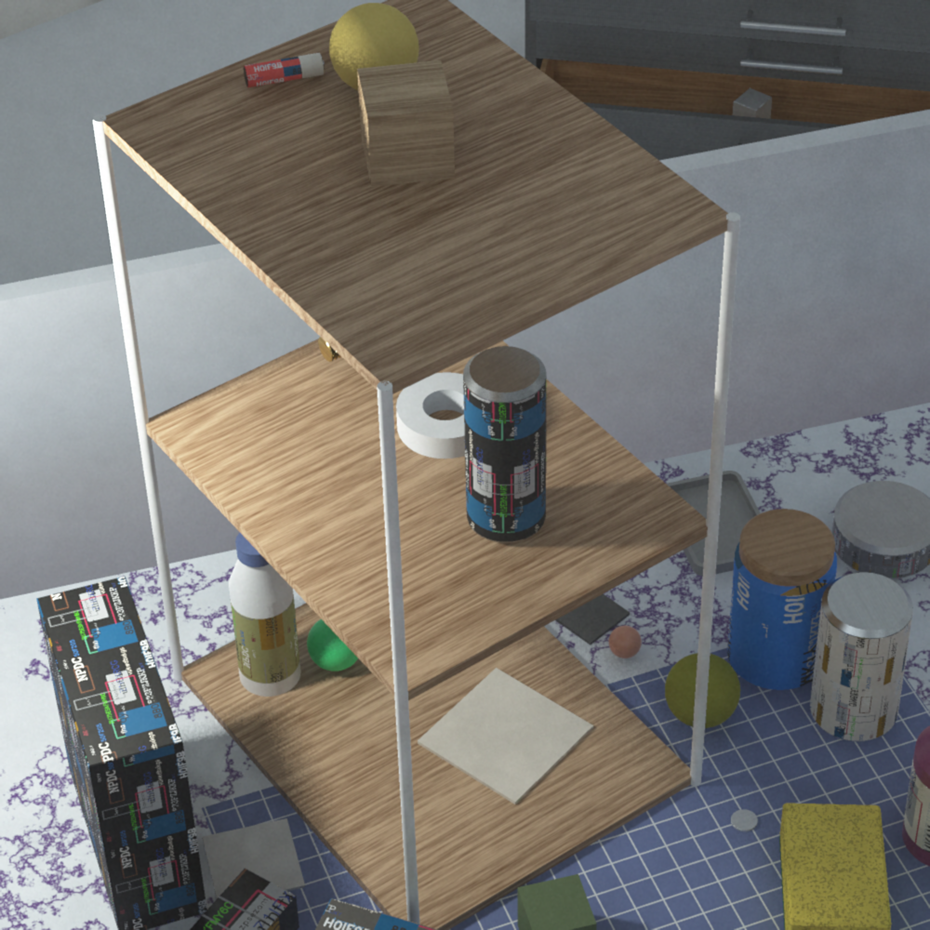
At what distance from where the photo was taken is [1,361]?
6.763 feet

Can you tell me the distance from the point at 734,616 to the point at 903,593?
0.452ft

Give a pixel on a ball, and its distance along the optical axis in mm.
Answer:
(371, 40), 1592 mm

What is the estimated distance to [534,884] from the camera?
5.830ft

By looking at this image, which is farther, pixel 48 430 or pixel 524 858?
pixel 48 430

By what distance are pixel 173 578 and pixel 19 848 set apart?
11.24 inches

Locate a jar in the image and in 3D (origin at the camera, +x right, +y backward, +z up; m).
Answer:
(779, 597), at (0.232, -1.884, -0.098)

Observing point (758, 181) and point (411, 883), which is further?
point (758, 181)

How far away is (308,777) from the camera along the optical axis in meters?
1.896

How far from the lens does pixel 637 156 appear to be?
1.580 metres

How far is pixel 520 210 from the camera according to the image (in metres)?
1.543

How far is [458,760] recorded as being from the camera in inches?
74.85

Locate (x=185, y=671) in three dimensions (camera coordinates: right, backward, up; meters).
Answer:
(-0.215, -1.975, -0.160)

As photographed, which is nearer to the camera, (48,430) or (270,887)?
(270,887)

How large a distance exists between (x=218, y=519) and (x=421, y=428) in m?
0.526

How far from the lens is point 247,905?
69.94 inches

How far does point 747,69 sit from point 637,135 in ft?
0.595

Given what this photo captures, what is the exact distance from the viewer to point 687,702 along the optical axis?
1901 mm

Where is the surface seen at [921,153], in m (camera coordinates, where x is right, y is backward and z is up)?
(0.390, -2.188, 0.266)
